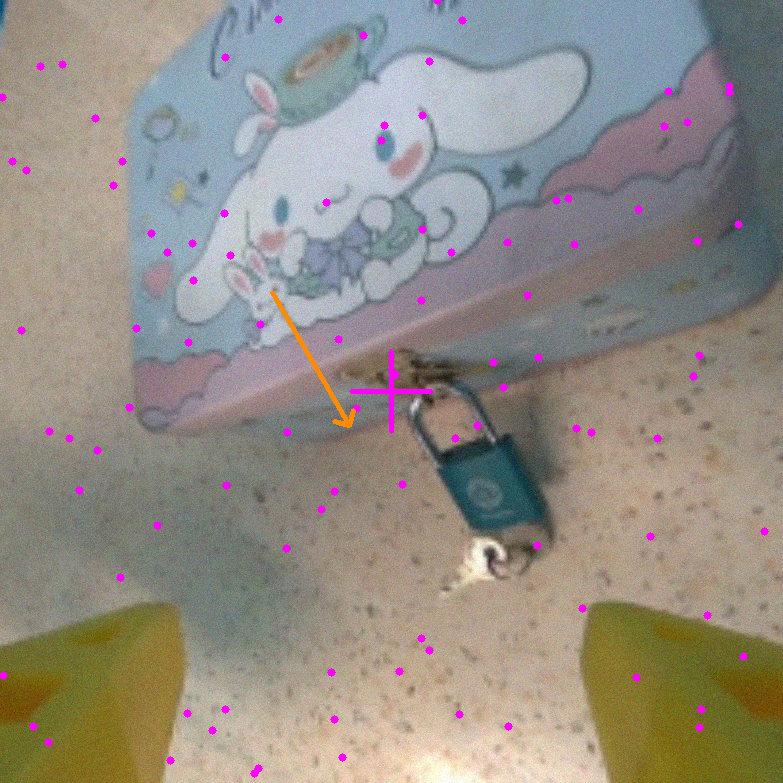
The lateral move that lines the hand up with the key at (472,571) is 0.029 m to the right.
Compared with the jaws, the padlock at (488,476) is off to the right.
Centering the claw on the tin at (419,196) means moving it 0.009 m to the right and 0.050 m up.
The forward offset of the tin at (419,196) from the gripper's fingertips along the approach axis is 0.077 m.
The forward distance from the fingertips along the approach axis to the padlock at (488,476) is 0.079 m.
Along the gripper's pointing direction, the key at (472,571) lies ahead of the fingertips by 0.087 m.
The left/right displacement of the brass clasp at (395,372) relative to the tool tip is 0.004 m to the right.
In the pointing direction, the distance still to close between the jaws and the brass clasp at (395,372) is 0.078 m.
